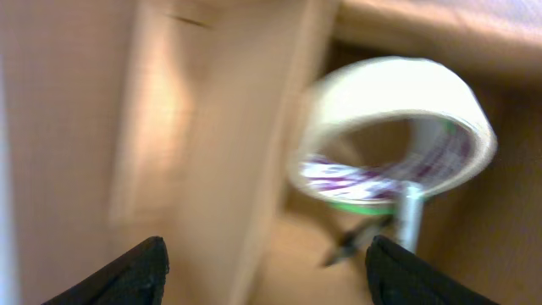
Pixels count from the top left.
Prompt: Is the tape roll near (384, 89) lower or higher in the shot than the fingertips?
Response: higher

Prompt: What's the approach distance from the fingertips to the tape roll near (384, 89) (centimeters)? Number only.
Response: 3.6

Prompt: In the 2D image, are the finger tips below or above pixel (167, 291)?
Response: above

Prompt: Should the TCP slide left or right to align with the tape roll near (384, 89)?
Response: right

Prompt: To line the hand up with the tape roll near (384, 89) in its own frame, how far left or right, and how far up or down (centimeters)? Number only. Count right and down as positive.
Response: 4.5, -4.7

